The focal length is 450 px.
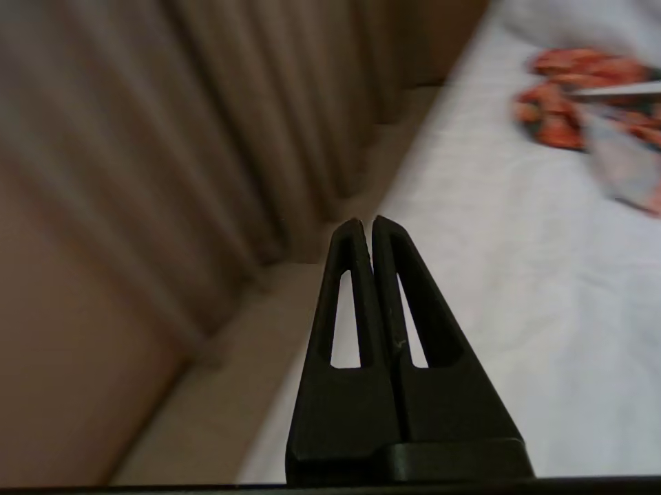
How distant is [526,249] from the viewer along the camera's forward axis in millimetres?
722

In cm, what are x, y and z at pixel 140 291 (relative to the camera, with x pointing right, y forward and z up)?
(-52.9, 122.3, -12.2)

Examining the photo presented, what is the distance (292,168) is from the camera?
4.669 feet

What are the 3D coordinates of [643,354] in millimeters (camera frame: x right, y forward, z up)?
(402, 564, -138)

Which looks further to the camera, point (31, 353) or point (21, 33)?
point (31, 353)

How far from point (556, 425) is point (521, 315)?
16.3cm

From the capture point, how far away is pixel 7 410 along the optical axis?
3.245 ft

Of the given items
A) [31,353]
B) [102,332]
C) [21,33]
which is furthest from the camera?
[102,332]

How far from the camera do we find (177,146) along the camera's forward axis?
3.782 ft

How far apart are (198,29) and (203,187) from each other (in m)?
0.41

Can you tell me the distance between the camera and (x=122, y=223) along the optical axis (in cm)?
110.8

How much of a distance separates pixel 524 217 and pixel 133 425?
4.044 ft

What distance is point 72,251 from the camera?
3.513ft

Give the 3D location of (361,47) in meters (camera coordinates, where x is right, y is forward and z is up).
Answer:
(0.114, 1.700, 0.763)

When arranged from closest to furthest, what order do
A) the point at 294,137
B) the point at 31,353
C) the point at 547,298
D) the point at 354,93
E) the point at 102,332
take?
1. the point at 547,298
2. the point at 31,353
3. the point at 102,332
4. the point at 294,137
5. the point at 354,93

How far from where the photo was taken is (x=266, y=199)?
1.49 m

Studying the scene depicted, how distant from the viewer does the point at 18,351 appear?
3.271 feet

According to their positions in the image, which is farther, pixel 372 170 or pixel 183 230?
pixel 372 170

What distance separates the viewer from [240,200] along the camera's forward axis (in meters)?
1.42

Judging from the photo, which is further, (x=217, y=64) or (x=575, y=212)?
(x=217, y=64)

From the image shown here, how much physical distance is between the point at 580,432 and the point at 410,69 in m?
1.85

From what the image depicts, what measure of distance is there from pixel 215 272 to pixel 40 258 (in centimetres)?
51.1

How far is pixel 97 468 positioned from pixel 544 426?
122.0cm
